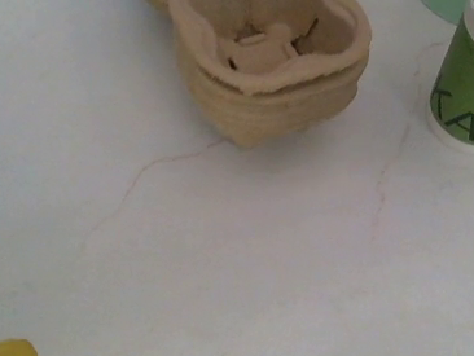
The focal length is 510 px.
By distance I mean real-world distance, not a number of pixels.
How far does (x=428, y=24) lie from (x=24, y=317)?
37.3cm

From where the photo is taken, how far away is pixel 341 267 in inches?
12.21

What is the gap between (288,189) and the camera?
1.102 feet

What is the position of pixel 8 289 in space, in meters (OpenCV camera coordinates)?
(-0.127, 0.062, 0.297)

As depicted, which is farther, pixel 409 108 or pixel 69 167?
pixel 409 108

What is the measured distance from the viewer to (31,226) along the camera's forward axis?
0.32 m

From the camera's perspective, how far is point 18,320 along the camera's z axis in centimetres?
28.9

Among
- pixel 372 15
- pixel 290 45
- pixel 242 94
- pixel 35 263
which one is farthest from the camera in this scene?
pixel 372 15

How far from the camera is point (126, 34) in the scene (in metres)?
0.40

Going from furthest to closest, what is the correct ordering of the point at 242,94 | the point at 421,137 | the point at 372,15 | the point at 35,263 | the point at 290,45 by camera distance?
the point at 372,15, the point at 421,137, the point at 290,45, the point at 35,263, the point at 242,94

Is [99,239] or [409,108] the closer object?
[99,239]

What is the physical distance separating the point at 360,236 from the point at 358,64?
110 millimetres

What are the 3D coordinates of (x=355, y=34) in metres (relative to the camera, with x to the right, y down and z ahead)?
(0.068, -0.082, 0.285)

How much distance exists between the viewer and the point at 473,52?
0.29 meters

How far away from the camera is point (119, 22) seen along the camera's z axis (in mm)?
402

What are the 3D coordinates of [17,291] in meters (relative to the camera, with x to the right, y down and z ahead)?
(-0.122, 0.064, 0.296)

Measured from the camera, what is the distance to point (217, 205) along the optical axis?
328 mm

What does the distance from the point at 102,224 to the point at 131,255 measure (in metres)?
0.03

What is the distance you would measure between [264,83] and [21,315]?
183 mm

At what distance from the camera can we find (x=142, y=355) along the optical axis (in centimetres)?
28.1

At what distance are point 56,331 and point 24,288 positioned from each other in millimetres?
33

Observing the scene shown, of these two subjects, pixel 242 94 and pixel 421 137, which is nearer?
pixel 242 94

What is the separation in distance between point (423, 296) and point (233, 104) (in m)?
0.16
